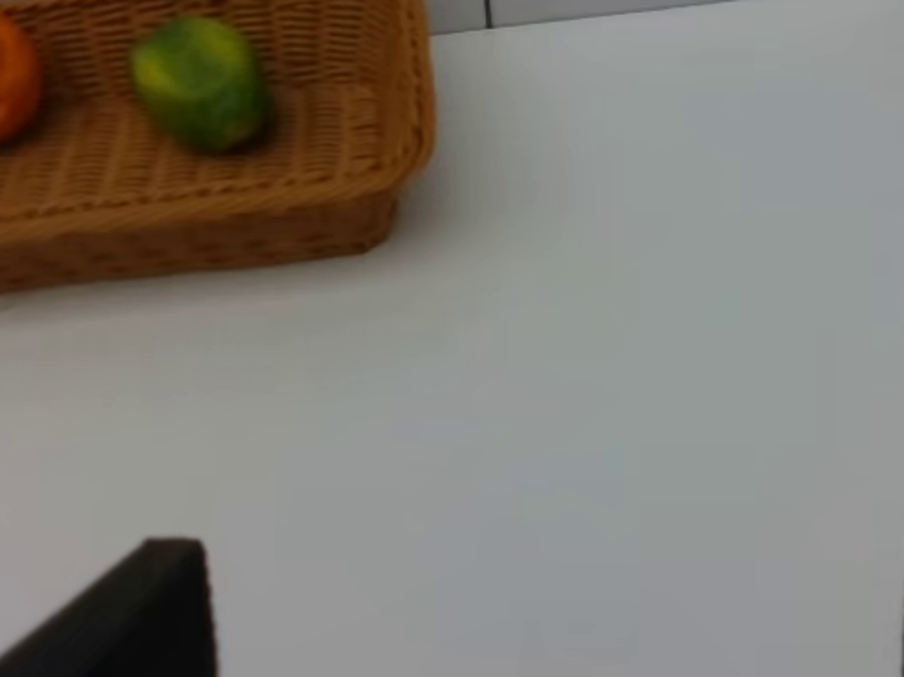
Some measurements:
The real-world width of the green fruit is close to 0.060 m.
